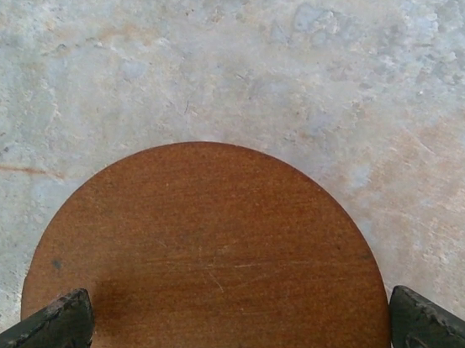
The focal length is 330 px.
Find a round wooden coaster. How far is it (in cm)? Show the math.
Location: (211, 258)
Opposite edges: (30, 267), (377, 267)
Size in pixels = 377 − 30 = 347 px
True size ≈ 10.3 cm
Depth = focal length × true size / size in pixels = 330 × 10.3 / 347 = 9.8 cm
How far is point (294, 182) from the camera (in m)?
0.09
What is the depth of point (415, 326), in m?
0.08
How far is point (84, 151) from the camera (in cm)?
11.1
